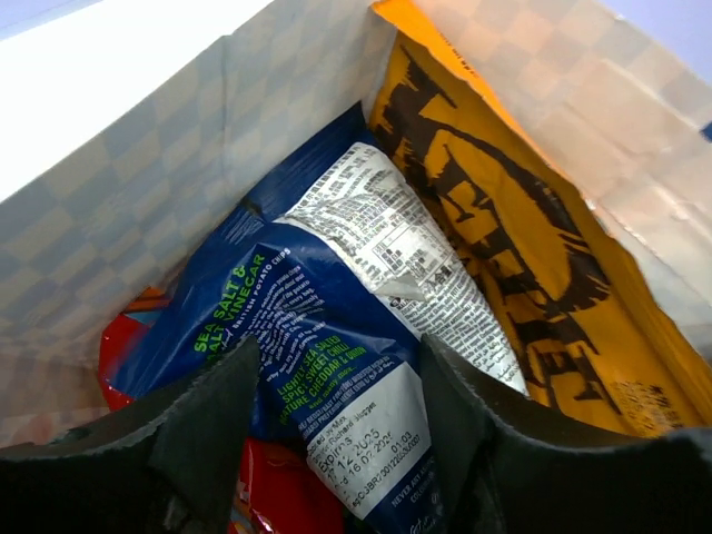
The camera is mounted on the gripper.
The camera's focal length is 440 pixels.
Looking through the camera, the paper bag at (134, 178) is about 3.9 in away.
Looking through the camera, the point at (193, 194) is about 5.0 in away.
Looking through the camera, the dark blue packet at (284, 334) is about 5.2 in away.
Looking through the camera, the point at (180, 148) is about 4.2 in away.
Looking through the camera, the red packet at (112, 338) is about 5.3 in away.
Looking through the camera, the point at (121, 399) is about 5.1 in away.
